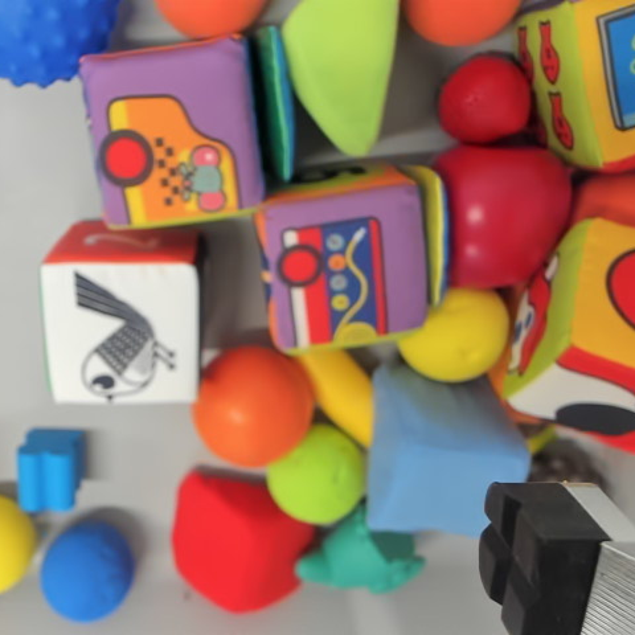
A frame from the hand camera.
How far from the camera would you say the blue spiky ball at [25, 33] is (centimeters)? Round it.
approx. 30 centimeters
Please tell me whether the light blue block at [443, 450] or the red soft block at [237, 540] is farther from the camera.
the red soft block
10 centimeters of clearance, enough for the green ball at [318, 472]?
yes
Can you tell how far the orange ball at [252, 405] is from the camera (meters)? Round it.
approx. 0.37 meters
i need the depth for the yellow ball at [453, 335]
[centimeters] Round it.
approx. 37 centimeters
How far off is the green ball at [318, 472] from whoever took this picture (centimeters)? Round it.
approx. 40 centimeters
